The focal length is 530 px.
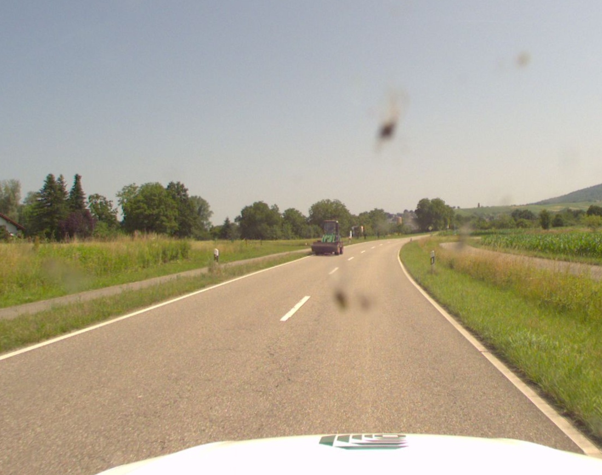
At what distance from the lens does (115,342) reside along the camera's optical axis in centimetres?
812

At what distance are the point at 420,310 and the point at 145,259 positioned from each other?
18661 mm

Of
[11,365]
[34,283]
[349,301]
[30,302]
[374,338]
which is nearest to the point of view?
[11,365]

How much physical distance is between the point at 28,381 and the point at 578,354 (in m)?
5.98

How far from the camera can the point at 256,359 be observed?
6808 millimetres

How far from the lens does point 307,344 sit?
7797mm

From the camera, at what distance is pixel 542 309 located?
9566 mm

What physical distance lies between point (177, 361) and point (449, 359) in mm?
3395

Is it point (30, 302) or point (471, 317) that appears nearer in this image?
point (471, 317)

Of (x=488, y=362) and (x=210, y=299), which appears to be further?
(x=210, y=299)

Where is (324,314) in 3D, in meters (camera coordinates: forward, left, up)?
(10.81, -0.53, -1.53)

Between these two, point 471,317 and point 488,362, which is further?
point 471,317

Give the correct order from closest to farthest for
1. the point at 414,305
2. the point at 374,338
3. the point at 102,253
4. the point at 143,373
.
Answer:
the point at 143,373 < the point at 374,338 < the point at 414,305 < the point at 102,253

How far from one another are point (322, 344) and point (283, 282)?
395 inches

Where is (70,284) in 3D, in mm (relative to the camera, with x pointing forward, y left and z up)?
(20196, 8161, -1654)

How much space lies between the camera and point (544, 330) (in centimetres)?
723

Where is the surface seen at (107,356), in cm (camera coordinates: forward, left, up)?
(721, 245, -153)

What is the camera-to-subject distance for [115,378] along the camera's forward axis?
5.94m

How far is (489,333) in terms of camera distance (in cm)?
737

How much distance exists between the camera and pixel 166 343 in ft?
26.1

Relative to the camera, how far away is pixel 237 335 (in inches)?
334

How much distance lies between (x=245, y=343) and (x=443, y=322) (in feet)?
12.2

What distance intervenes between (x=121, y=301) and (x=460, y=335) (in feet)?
24.3
